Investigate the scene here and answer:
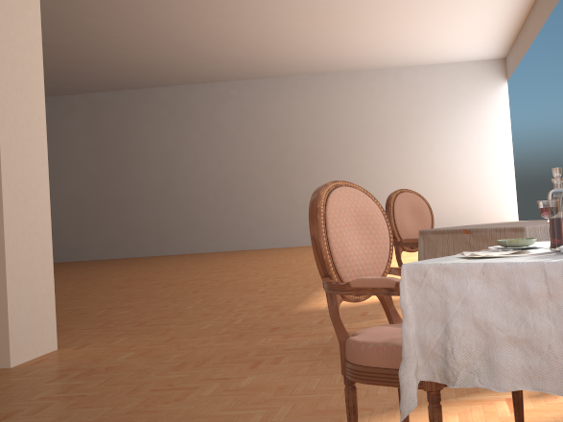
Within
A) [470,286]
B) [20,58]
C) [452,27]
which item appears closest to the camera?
[470,286]

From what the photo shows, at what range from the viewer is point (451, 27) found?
1527 centimetres

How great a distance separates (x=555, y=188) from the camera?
2242mm

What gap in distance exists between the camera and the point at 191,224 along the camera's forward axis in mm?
20372

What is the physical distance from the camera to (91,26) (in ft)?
45.1

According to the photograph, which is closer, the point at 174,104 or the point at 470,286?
the point at 470,286

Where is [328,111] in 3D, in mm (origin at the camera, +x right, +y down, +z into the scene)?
(1098, -2320, 19772)

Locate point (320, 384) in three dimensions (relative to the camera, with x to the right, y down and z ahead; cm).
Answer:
(19, 83, 413)

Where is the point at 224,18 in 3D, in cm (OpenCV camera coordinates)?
(-91, -310, 1367)

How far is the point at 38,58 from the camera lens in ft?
19.7

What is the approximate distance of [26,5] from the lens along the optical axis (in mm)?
5863

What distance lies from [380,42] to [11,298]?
12.1 m

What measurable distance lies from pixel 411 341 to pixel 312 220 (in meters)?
0.67

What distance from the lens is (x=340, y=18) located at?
14.1 metres

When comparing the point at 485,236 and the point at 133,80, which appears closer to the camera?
the point at 485,236

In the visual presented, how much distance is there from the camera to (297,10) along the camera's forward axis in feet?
43.7

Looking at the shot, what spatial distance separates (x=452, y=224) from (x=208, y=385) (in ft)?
51.0

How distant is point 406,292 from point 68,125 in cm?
1956

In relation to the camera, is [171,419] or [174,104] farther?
[174,104]

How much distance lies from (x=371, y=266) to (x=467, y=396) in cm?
107

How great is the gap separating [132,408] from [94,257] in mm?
17234

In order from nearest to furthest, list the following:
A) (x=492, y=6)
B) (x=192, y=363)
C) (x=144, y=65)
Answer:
(x=192, y=363) → (x=492, y=6) → (x=144, y=65)

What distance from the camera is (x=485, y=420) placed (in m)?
3.20
